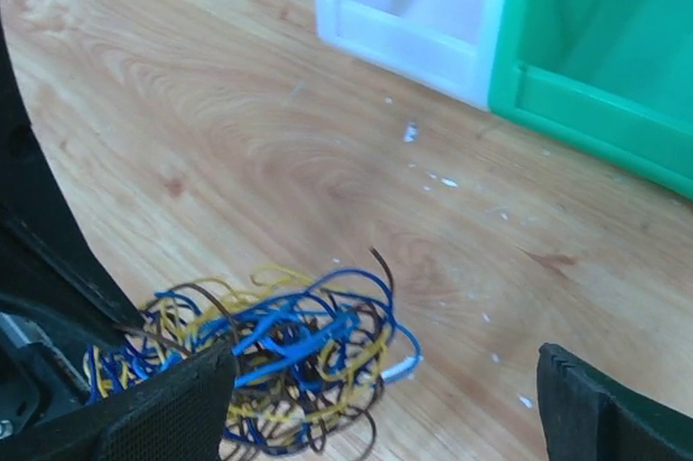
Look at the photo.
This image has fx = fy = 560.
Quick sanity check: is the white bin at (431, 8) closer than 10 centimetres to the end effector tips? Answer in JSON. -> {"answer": false}
